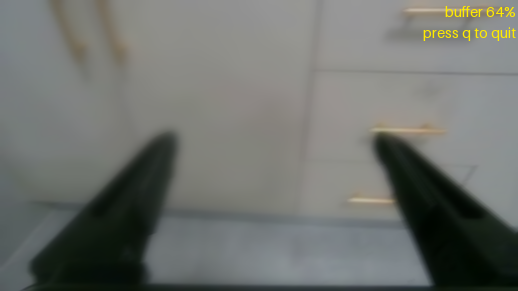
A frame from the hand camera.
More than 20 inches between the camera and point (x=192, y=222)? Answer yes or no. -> yes
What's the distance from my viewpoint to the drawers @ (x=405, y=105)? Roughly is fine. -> 20 inches
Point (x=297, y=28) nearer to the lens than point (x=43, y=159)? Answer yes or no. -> yes
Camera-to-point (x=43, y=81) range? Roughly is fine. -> 21 inches
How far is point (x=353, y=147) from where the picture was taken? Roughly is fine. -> 22 inches
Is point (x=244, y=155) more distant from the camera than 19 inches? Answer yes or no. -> yes
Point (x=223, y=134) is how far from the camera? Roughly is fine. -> 22 inches
